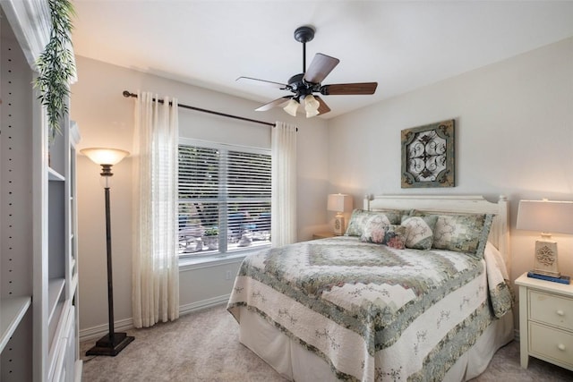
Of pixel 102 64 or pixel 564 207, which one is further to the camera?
pixel 102 64

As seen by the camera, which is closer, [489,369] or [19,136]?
[19,136]

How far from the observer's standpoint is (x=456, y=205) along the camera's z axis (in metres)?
2.94

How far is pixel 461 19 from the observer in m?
2.06

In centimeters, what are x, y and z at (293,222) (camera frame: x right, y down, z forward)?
(10, 48, 398)

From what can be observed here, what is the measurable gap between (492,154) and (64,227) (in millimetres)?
3700

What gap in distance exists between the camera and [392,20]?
208 centimetres

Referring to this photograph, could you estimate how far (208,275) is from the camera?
10.9ft

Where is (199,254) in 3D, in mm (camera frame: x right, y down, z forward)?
(-1120, 815, 3367)

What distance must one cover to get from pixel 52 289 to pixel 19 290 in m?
0.68

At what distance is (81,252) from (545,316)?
409 centimetres

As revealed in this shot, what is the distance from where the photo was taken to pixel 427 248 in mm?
2555

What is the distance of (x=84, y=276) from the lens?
2580 mm

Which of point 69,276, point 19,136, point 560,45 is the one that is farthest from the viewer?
point 560,45

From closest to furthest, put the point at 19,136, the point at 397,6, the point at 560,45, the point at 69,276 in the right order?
the point at 19,136, the point at 69,276, the point at 397,6, the point at 560,45

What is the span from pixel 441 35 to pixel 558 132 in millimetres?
1396

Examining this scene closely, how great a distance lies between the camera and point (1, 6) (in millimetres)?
644

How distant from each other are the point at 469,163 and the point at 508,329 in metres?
1.70

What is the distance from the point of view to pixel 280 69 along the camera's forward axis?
2.86m

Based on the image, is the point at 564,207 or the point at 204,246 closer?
the point at 564,207

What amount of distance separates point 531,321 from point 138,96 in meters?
4.16

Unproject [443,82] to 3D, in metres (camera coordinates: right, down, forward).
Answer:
(1.89, -1.30, 3.15)

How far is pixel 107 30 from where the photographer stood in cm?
219
